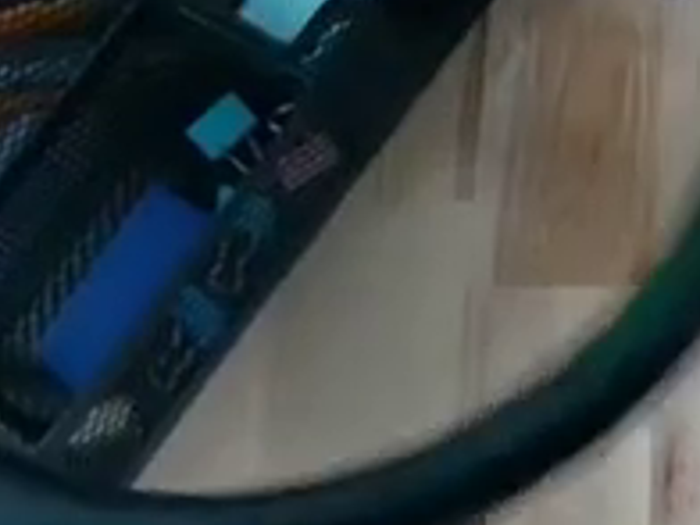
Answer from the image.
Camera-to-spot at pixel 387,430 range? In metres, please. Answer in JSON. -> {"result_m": 0.264}
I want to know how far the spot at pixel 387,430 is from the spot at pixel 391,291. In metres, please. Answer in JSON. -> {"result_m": 0.033}
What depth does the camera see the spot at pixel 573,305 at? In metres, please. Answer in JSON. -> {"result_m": 0.259}
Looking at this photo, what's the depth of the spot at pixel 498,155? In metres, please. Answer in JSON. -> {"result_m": 0.277}
